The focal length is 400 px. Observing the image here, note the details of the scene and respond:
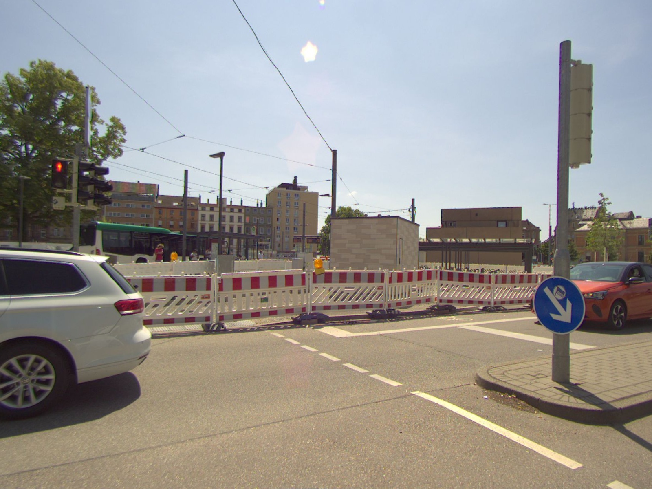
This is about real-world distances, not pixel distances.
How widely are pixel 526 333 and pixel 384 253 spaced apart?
298 inches

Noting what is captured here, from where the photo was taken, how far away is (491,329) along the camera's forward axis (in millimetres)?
8315

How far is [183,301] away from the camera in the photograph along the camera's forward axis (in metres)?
12.0

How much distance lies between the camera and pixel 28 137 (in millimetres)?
40226

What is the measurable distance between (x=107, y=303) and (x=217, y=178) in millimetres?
10221

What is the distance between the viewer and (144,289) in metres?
4.06

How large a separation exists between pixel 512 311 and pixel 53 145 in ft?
150

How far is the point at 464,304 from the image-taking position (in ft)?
45.3

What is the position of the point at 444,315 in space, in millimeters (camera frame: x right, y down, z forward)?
(3062, 1764, 10467)

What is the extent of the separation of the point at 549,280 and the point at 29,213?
166ft

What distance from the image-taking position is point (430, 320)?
9.43 meters

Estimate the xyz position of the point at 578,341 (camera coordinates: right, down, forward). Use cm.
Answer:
(437, 161, 708)

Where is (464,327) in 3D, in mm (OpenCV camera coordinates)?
(2880, 1659, 8416)

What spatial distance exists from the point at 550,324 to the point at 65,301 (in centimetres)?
495

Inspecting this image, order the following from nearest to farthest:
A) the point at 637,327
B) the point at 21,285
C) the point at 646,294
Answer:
the point at 21,285 → the point at 637,327 → the point at 646,294

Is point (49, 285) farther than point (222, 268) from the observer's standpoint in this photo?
No

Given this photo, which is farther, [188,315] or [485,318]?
[485,318]

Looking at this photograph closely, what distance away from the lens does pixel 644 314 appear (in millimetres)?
10780

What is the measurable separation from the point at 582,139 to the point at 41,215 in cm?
5168

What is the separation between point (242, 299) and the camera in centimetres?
1278

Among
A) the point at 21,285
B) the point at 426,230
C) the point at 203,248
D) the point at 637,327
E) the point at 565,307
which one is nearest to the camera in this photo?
the point at 21,285

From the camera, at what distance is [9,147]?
45.2 metres

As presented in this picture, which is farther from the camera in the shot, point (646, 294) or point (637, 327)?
point (646, 294)
